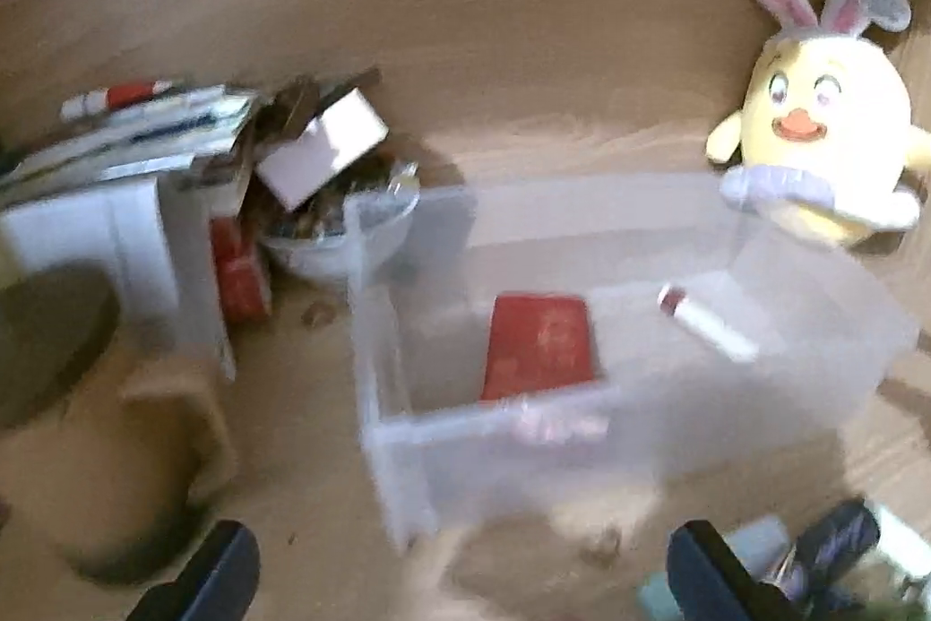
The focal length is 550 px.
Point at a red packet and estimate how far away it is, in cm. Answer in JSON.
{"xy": [541, 345], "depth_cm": 28.9}
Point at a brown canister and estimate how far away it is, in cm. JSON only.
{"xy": [83, 430], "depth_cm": 15.0}
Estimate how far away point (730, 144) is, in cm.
41.6
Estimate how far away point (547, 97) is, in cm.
37.9
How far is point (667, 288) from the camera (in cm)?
34.2
